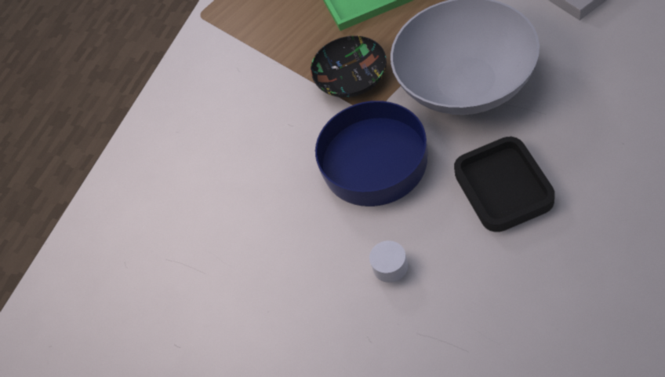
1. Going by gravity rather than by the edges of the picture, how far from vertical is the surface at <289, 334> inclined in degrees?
90
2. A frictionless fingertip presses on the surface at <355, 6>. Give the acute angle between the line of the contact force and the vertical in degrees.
0
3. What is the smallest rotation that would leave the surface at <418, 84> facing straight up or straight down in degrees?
39
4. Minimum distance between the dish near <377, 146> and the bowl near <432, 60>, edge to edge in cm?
1.4
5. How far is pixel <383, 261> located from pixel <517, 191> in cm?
18.6
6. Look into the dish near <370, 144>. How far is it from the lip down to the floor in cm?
3.1
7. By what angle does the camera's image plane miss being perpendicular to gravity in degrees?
36
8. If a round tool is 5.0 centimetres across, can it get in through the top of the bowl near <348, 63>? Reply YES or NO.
YES
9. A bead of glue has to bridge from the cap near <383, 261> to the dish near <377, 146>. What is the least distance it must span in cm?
6.3
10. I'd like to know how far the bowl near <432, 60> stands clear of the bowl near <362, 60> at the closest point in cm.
2.3
